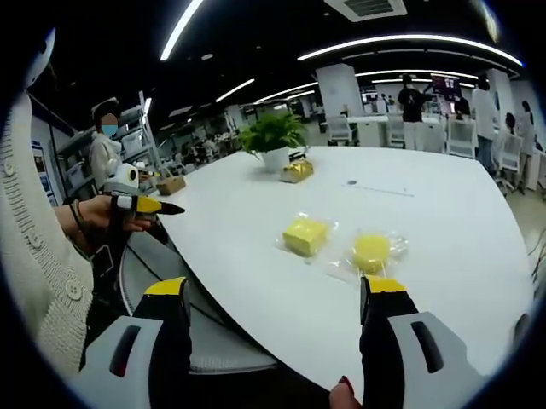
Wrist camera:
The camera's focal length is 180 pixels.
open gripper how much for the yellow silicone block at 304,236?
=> around 9.3 cm
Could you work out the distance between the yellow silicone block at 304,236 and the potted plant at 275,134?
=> around 64.3 cm
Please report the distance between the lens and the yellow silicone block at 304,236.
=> around 39.1 cm
